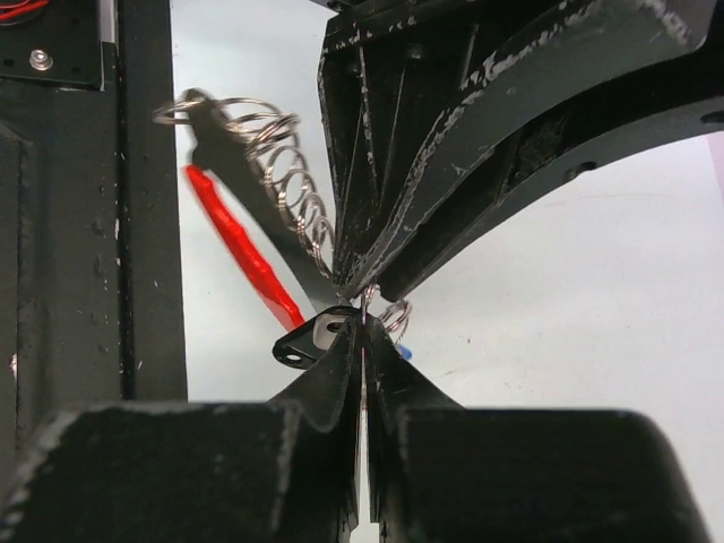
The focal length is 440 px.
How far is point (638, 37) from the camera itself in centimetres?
7.2

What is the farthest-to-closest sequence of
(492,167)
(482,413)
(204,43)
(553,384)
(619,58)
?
(553,384), (204,43), (492,167), (619,58), (482,413)

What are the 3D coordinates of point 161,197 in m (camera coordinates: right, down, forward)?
(-0.162, -0.061, 0.345)

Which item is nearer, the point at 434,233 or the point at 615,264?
the point at 434,233

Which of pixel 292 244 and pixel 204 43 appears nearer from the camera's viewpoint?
pixel 292 244

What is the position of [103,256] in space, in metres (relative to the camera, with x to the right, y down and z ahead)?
(-0.191, -0.013, 0.318)

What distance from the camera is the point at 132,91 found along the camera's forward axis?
13.94 inches

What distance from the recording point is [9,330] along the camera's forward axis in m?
0.29

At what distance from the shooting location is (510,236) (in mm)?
467

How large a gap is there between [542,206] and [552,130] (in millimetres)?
414

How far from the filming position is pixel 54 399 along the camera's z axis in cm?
29.3

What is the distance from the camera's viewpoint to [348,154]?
148 millimetres

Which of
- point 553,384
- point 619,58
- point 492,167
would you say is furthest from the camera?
point 553,384

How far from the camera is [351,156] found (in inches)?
5.82

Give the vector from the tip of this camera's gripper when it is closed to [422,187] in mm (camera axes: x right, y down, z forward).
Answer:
(16, -40, -33)

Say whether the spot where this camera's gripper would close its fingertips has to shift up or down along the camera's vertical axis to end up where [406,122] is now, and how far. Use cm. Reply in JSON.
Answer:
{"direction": "up", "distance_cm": 5.6}

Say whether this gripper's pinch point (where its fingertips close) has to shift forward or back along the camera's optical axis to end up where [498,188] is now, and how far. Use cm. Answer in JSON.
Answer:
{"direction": "back", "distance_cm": 2.8}

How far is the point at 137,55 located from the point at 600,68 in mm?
391

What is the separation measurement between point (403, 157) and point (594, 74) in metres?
0.05

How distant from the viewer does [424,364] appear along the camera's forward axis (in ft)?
1.32

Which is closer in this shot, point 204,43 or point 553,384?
point 204,43

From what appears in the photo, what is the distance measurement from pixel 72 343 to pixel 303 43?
0.32 m

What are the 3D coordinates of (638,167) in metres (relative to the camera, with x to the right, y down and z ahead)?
(0.350, -0.137, 0.565)

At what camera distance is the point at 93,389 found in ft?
0.99

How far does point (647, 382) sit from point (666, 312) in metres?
0.10

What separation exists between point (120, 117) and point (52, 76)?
0.159ft

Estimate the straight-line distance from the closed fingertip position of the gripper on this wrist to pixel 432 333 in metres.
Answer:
0.27
